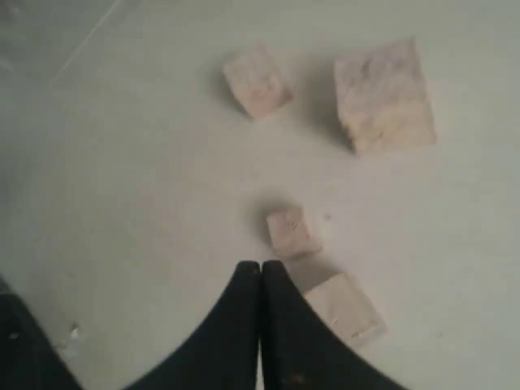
How far to the left or right of where the gripper is pointing is the smallest cube at <295, 237>? A rough figure will do.
Answer: Just about 4 centimeters to the right.
What's the forward offset of the smallest cube at <295, 237> from the fingertips along the tool axis? A rough figure will do.
Answer: Around 23 centimeters to go.
